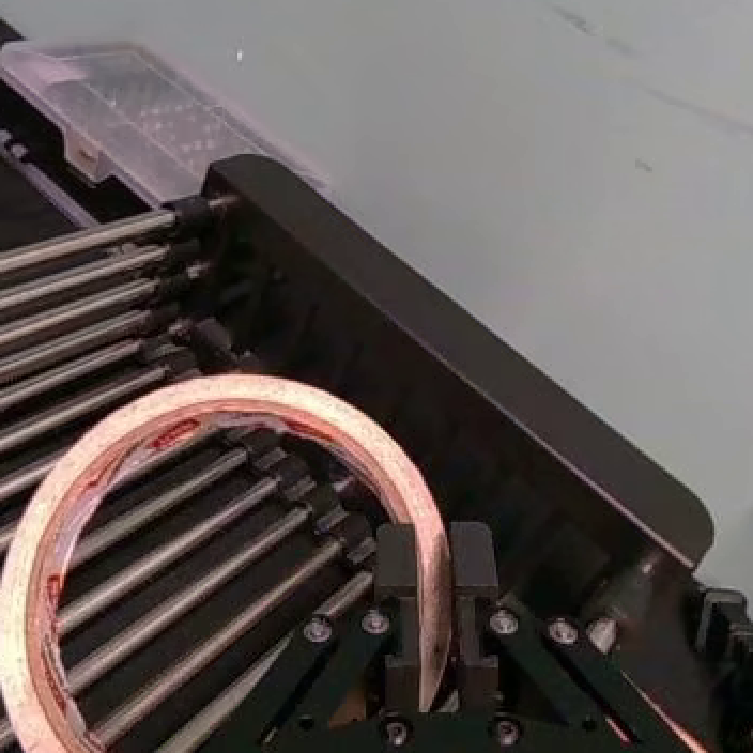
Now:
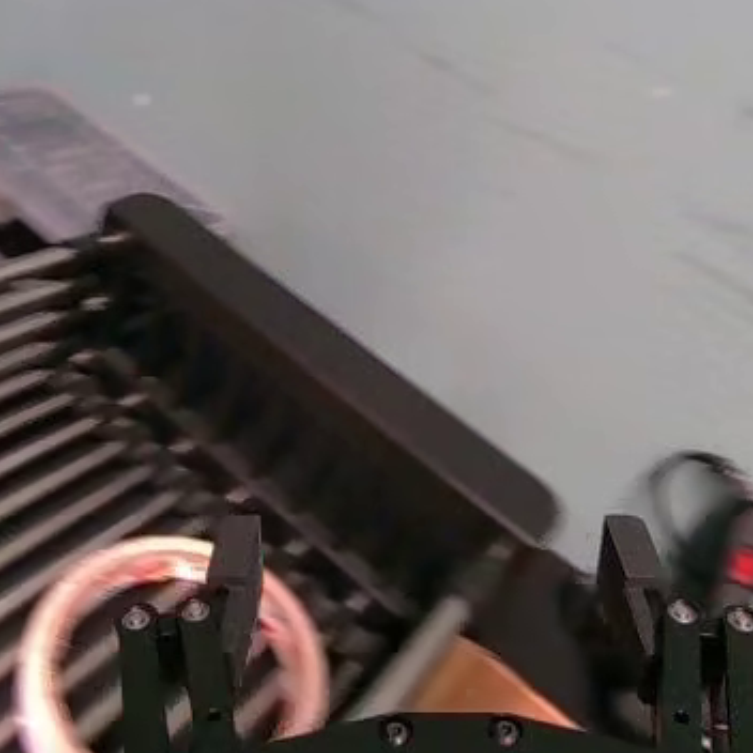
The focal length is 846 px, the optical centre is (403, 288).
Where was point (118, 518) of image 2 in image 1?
[217, 505]
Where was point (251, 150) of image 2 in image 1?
[355, 111]
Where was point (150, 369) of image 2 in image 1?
[247, 342]
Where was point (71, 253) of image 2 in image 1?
[172, 217]
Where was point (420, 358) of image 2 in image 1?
[531, 342]
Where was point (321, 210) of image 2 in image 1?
[431, 178]
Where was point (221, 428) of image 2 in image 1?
hidden
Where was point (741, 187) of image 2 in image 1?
out of view
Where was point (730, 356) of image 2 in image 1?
out of view
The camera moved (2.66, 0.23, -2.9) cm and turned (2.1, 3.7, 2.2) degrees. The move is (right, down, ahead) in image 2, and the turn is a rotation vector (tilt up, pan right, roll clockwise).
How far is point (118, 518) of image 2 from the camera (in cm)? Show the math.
In image 1: (217, 505)
Lens distortion: small
Without the rotation = (217, 505) rotated by (-2.1, -3.7, -2.2) degrees = (166, 550)
Shift in x = 166 − 118 = 48 px
Pixels from centre = 166 − 403 = -237 px
Depth = (focal length × move right − pixels from centre × move ahead) / shift = (846 × 2.66 − (-237) × (-2.9)) / 48 = (2250.36 − 687.3) / 48 = 1563.06 / 48 = 32.6 cm
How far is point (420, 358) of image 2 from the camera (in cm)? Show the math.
In image 1: (531, 342)
Lens distortion: small
Without the rotation = (531, 342) rotated by (-2.1, -3.7, -2.2) degrees = (478, 369)
Shift in x = 478 − 420 = 58 px
Pixels from centre = 478 − 403 = 75 px
Depth = (focal length × move right − pixels from centre × move ahead) / shift = (846 × 2.66 − 75 × (-2.9)) / 58 = (2250.36 − (-217.5)) / 58 = 2467.86 / 58 = 42.5 cm
